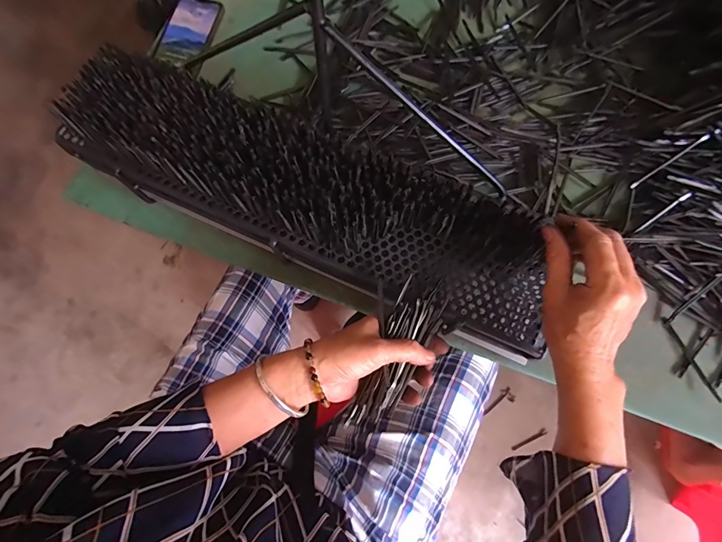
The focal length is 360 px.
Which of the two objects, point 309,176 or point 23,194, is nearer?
point 309,176

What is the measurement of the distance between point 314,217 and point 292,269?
0.127 m

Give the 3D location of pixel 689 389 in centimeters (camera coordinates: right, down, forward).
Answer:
(38.9, 14.0, 42.8)

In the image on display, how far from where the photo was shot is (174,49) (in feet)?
1.867

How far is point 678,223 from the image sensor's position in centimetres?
45.9

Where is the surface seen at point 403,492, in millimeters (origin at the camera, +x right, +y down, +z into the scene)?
(51, 263, 431)

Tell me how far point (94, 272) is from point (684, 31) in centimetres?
151.4

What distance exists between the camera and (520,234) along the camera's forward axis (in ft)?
1.240

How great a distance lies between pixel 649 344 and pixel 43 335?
1503 millimetres

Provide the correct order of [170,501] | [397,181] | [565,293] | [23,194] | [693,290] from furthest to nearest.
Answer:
1. [23,194]
2. [693,290]
3. [397,181]
4. [565,293]
5. [170,501]

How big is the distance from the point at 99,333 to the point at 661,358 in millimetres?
1359

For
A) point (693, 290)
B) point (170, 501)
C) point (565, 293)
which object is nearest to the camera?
point (170, 501)

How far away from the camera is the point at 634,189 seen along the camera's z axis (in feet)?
1.567

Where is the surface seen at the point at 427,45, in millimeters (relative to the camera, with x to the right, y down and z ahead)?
(98, -334, 537)

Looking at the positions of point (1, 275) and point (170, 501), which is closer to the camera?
point (170, 501)

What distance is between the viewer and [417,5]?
0.570 m

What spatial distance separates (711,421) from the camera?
16.18 inches

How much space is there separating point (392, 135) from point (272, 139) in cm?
19.9

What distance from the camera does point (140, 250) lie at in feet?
3.778

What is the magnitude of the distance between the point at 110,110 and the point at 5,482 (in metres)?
0.363

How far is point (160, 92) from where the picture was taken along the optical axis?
40.9 centimetres

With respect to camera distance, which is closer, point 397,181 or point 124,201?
point 397,181

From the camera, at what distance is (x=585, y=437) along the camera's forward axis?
0.273 meters
